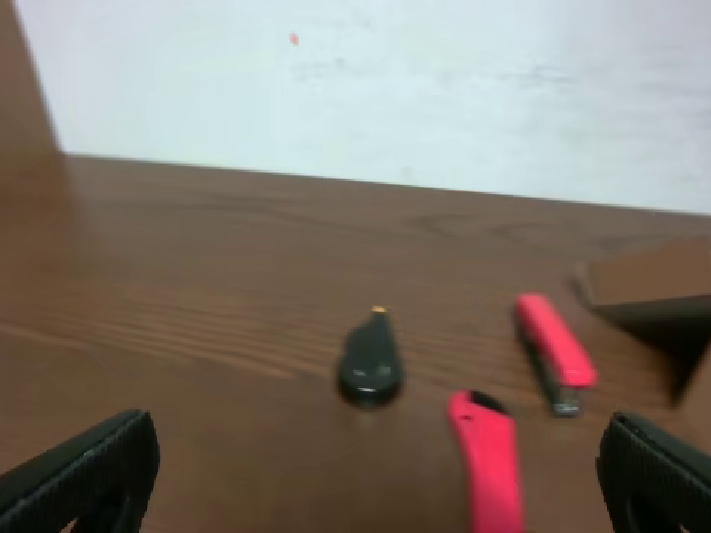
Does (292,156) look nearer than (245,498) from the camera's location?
No

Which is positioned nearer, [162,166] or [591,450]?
[591,450]

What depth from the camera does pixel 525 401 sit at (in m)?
0.321

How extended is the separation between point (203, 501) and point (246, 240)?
0.935 feet

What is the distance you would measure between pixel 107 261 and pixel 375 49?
36.4 centimetres

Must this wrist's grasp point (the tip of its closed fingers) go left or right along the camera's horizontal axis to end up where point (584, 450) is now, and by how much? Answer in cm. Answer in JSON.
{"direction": "right", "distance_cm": 13.8}

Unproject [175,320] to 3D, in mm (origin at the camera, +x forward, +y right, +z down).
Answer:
(389, -143, 43)

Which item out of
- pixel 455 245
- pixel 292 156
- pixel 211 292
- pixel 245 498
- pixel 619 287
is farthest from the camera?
pixel 292 156

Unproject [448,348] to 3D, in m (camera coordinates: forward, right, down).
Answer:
(0.364, 0.071, 0.063)

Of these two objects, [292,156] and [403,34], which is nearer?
[403,34]

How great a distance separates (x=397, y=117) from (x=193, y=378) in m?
0.393

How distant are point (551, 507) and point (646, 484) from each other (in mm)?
213

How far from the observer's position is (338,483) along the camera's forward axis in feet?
0.886

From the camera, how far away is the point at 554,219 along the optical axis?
0.549m

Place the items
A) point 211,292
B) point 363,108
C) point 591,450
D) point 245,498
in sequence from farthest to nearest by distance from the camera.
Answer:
point 363,108
point 211,292
point 591,450
point 245,498

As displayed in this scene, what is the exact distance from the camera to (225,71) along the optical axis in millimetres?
597

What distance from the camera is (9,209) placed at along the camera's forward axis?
1.814 ft

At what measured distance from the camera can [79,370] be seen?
342 millimetres

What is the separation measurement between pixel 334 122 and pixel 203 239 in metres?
0.224

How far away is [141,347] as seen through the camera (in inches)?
14.30

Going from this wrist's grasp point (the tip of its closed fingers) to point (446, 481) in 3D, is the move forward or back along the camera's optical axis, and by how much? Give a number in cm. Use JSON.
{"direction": "forward", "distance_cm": 17.6}

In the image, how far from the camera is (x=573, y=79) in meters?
0.521

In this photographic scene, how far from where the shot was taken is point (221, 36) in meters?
0.576

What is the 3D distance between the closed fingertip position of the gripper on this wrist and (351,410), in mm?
227

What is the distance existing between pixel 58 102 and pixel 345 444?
0.640 metres

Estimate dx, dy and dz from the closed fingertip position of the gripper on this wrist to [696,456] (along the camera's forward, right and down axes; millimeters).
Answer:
(-24, 50, -4)

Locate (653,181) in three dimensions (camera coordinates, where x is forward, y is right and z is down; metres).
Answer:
(0.562, 0.360, -0.103)
